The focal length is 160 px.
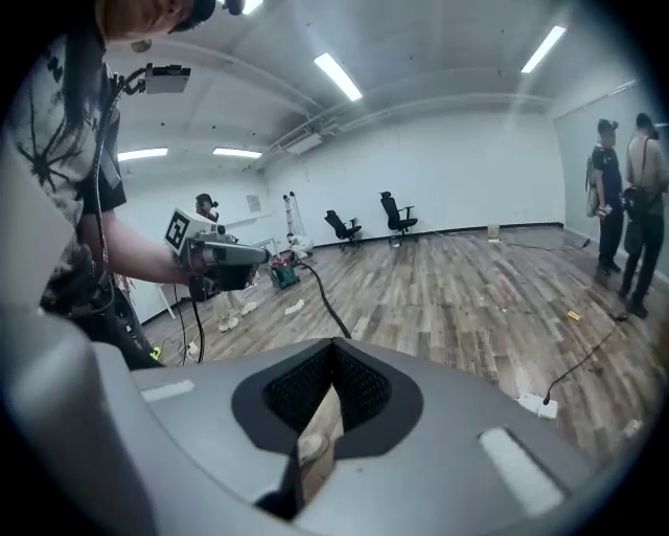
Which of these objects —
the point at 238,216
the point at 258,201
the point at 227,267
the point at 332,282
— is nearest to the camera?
the point at 227,267

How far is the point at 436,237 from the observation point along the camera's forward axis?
306.2 cm

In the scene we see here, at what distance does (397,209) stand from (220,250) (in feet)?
12.62

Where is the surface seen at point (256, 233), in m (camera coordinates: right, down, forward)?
(-2.410, -0.890, 4.763)

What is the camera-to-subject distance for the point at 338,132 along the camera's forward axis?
306.0cm

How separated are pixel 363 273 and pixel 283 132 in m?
4.13

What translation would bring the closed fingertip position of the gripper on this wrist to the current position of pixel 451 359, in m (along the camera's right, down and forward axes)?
(0.710, 0.525, 0.616)

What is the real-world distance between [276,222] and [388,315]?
5033 millimetres

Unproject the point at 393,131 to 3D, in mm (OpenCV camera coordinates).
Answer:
(1371, -2908, 2826)

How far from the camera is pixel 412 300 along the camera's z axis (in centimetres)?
137.8

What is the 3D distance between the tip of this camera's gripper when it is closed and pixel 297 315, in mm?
1658

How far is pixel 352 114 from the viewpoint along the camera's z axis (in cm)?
270.2

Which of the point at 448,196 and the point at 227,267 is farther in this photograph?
the point at 448,196

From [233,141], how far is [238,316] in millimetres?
3780

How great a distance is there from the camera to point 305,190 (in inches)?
171.80

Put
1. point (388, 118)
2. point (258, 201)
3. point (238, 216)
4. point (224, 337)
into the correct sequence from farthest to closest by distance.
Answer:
point (258, 201), point (238, 216), point (388, 118), point (224, 337)

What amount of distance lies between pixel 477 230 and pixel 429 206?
121.9 cm

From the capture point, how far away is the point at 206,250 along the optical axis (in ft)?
0.68

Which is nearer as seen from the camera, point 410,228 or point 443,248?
point 443,248

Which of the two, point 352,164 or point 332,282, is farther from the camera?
point 352,164

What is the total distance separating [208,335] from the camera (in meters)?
1.53

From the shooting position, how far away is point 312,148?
3788 millimetres

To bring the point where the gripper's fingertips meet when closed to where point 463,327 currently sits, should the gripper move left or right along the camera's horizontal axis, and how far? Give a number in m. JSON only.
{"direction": "right", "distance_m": 0.945}

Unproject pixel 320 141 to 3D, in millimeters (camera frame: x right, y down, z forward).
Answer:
(-296, -3049, 3478)

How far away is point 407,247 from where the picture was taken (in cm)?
288.7

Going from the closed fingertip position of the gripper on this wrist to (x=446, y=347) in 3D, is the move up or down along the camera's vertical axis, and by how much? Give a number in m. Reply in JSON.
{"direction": "down", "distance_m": 0.490}

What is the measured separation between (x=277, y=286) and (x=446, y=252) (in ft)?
8.95
